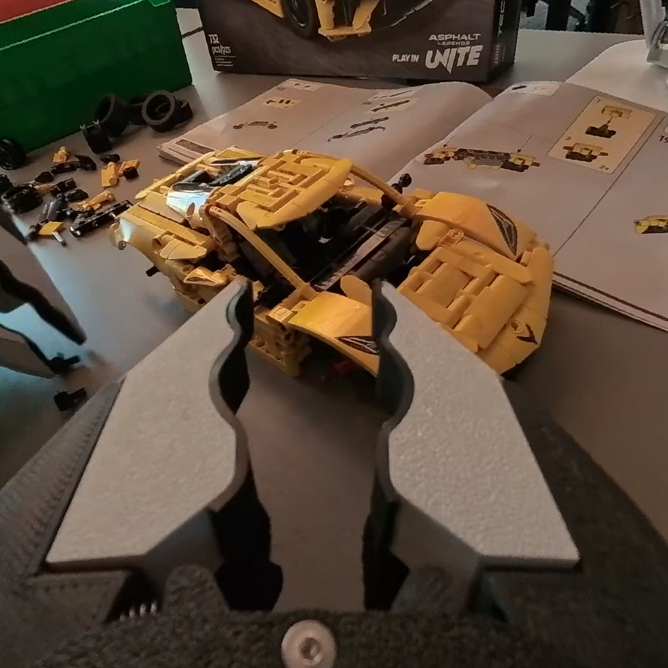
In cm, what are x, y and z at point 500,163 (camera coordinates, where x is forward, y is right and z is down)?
(32.2, 11.4, -11.7)

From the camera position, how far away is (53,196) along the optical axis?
1.453ft

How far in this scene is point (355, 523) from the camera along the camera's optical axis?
0.181m

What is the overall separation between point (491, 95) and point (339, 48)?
7.19 inches

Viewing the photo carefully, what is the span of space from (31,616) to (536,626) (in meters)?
0.061

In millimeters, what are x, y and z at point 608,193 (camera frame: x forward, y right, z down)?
(291, 169, -86)

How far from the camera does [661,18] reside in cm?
39.3

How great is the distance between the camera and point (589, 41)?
47.8 cm

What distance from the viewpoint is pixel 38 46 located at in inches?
19.24

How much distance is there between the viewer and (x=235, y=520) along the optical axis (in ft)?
0.233

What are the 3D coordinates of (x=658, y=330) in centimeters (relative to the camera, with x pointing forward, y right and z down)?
(22.2, 15.2, -0.1)

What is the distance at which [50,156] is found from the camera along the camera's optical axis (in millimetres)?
520

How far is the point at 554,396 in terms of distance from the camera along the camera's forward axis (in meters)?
0.207

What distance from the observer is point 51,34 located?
489 mm
